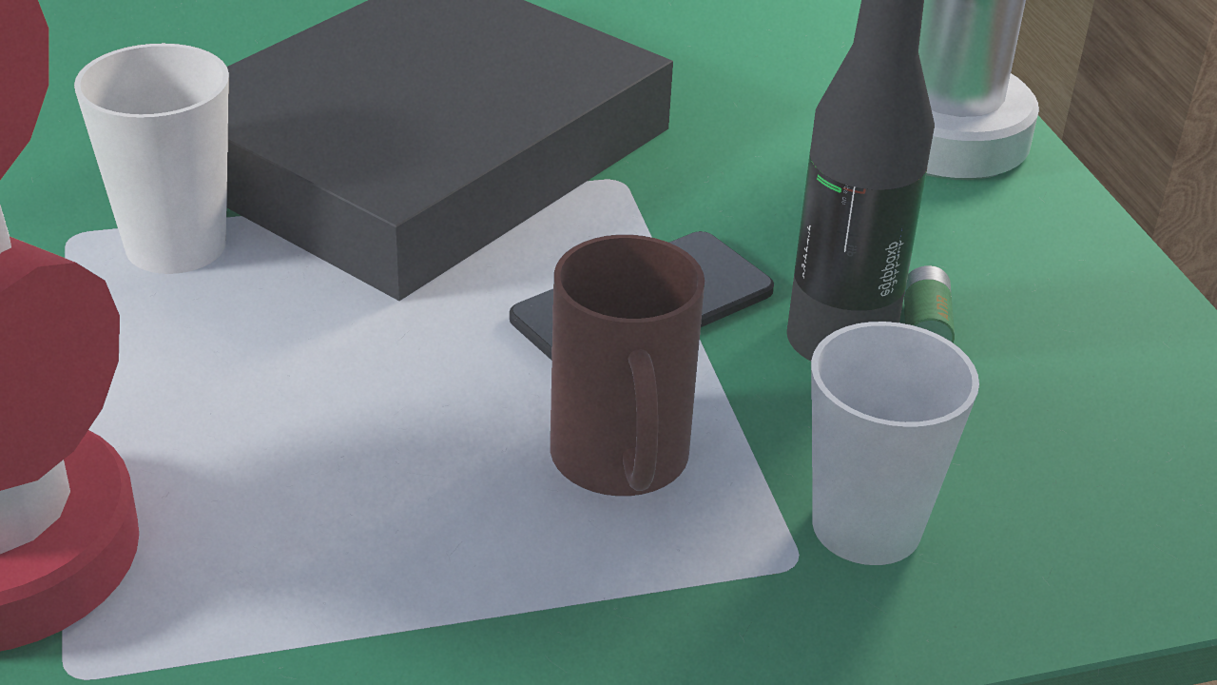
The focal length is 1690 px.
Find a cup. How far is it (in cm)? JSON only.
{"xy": [162, 151], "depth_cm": 89.7}
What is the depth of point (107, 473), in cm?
77.3
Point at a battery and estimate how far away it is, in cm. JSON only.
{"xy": [930, 302], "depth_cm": 91.9}
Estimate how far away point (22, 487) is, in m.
0.719
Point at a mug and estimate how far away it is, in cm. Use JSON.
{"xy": [624, 362], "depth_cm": 77.4}
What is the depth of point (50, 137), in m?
1.066
